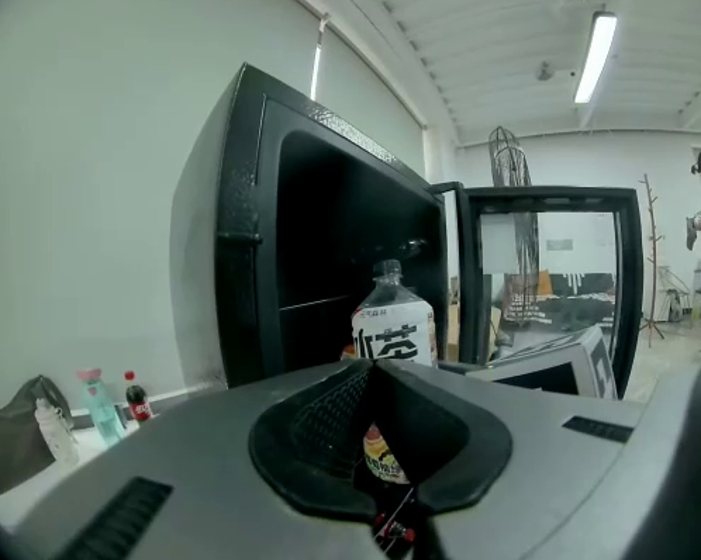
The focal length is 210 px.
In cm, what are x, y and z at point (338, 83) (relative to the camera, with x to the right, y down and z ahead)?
(-11.7, -130.7, 108.0)

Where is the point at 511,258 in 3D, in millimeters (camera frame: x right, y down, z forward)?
(296, -34, 326)

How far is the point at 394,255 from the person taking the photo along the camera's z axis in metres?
0.380

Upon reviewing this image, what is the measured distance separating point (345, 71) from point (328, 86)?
307mm

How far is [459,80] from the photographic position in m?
1.602

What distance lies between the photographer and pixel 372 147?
0.189 m

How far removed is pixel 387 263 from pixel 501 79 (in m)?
2.994

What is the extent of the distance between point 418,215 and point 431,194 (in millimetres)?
51

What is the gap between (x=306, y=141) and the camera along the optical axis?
139 millimetres

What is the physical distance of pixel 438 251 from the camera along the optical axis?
36.6 cm

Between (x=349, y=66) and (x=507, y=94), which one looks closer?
(x=349, y=66)

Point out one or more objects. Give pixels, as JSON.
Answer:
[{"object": "lit tube lamp", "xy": [596, 55]}, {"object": "white panelled ceiling", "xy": [515, 18]}, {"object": "coat stand", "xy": [653, 239]}]

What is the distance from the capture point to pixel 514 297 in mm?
338

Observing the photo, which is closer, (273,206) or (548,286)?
(273,206)

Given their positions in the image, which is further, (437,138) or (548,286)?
(437,138)

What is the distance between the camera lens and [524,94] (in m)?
1.505

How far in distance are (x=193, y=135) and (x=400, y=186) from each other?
0.848 metres

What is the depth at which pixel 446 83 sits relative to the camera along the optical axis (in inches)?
66.35
